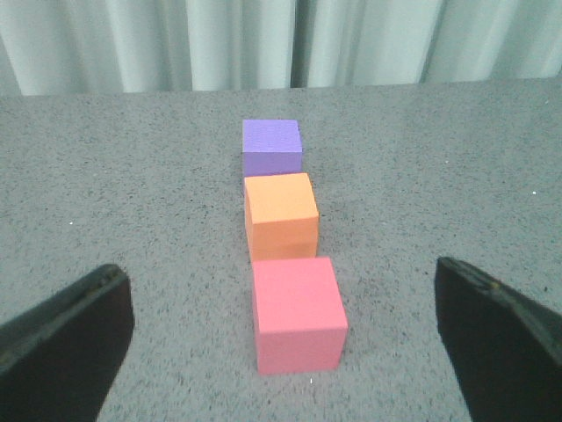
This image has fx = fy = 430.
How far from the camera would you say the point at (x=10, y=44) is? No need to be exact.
about 548 millimeters

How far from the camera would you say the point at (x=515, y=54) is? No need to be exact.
about 724 millimeters

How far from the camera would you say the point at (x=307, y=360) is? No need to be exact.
about 311 millimeters

